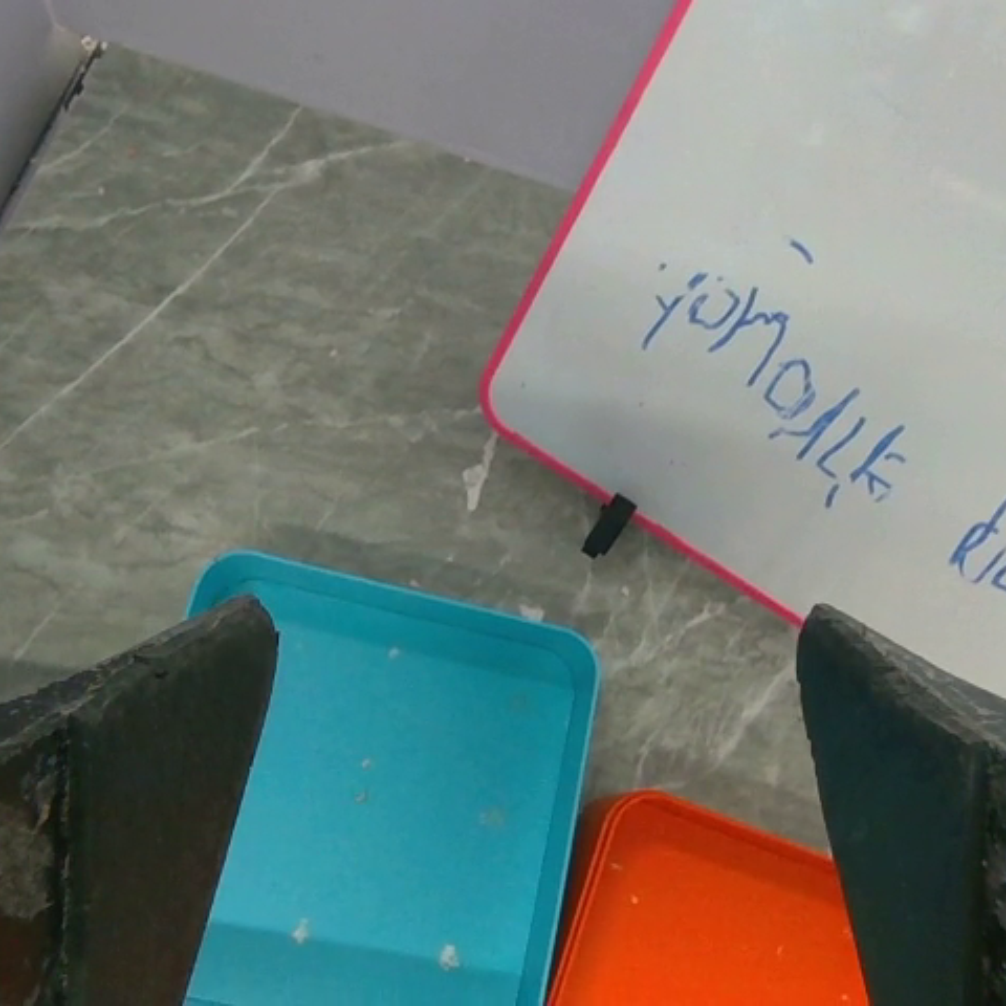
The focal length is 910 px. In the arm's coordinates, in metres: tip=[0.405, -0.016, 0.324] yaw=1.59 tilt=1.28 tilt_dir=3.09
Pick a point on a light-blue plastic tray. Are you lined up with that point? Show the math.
Light-blue plastic tray: pixel (407, 812)
Spot straight below the gripper: (404, 782)
Gap right in the picture: about 0.003 m
Gap up in the picture: about -0.014 m
Picture right, in the arm's axes = (cos(yaw), sin(yaw)) = (cos(1.59), sin(1.59)) = (-0.019, 1.000)
Picture up, in the arm's axes = (-sin(yaw), cos(yaw)) = (-1.000, -0.019)
Move = gap right * picture right + gap up * picture up = 0.003 * (-0.019, 1.000) + (-0.014) * (-1.000, -0.019) = (0.014, 0.003) m
Goal = tip + move = (0.405, -0.016) + (0.014, 0.003) = (0.419, -0.013) m
Length of the move = sqrt(0.014^2 + 0.003^2) = 0.014 m
Lined up (within 0.02 m)? 0.014 < 0.02, so yes
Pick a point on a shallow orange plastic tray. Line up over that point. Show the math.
Shallow orange plastic tray: pixel (711, 923)
Spot straight below the gripper: (404, 782)
Gap right in the picture: about 0.153 m
Gap up in the picture: about -0.062 m
Picture right, in the arm's axes = (cos(yaw), sin(yaw)) = (cos(1.59), sin(1.59)) = (-0.019, 1.000)
Picture up, in the arm's axes = (-sin(yaw), cos(yaw)) = (-1.000, -0.019)
Move = gap right * picture right + gap up * picture up = 0.153 * (-0.019, 1.000) + (-0.062) * (-1.000, -0.019) = (0.059, 0.154) m
Goal = tip + move = (0.405, -0.016) + (0.059, 0.154) = (0.464, 0.138) m
Length of the move = sqrt(0.059^2 + 0.154^2) = 0.165 m
Already lined up (within 0.02 m)? 0.165 >= 0.02, so no
